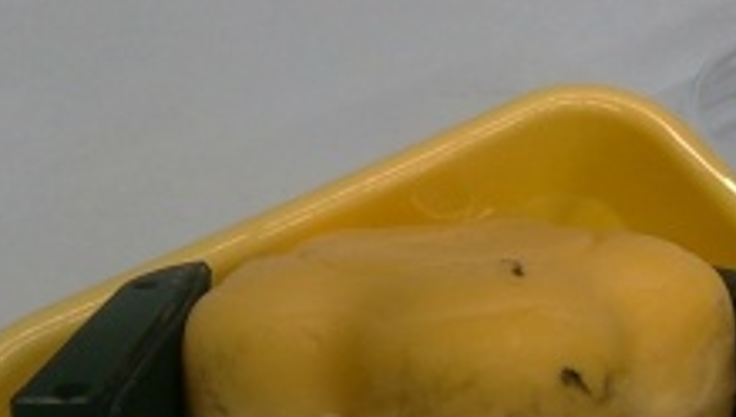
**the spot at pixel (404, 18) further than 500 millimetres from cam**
nope

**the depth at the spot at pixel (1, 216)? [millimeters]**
around 163 millimetres

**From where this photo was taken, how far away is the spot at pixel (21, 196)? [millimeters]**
around 166 millimetres

